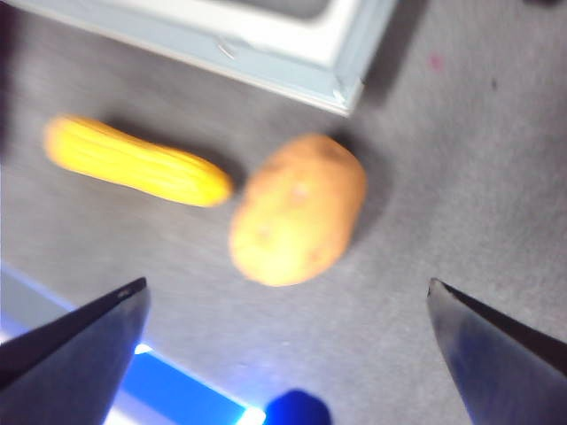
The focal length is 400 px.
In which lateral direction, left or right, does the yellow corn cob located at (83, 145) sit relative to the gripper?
Left.
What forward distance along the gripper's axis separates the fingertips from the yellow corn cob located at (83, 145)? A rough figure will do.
0.15 metres.
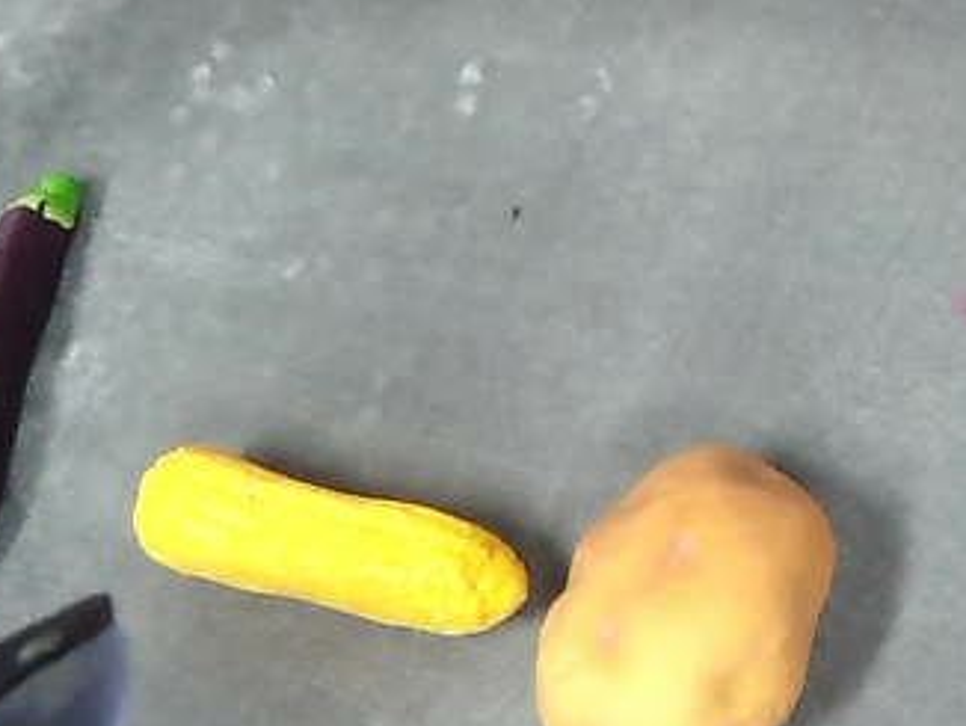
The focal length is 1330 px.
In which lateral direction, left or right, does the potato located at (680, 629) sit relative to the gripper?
Right.
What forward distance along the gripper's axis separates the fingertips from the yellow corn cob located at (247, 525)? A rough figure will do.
0.24 metres.
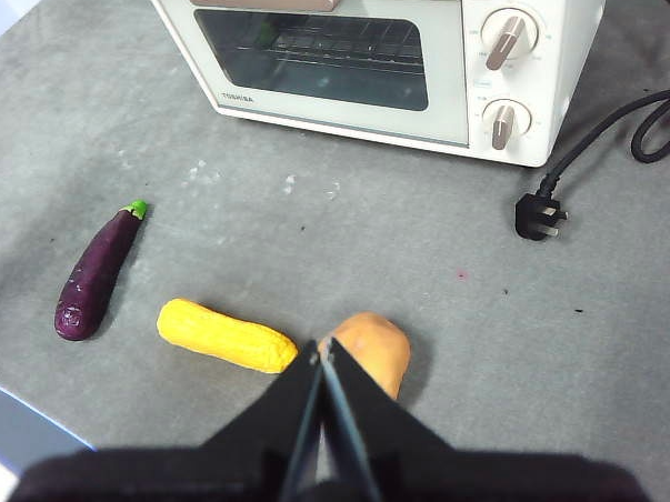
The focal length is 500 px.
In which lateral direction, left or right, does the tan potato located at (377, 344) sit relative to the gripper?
Right.
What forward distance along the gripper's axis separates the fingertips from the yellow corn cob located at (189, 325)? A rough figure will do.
0.25 metres.
